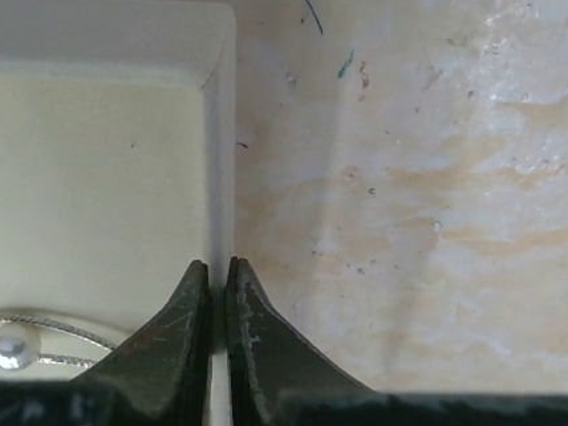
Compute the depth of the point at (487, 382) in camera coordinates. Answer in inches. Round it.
11 inches.

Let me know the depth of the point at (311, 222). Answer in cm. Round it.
24 centimeters.

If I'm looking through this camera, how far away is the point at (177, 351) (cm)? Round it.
9 centimeters.

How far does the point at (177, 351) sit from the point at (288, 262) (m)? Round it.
0.17 meters.

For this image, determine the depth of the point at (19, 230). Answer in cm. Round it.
15 centimeters.

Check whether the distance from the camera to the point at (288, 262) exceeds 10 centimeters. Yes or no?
Yes.

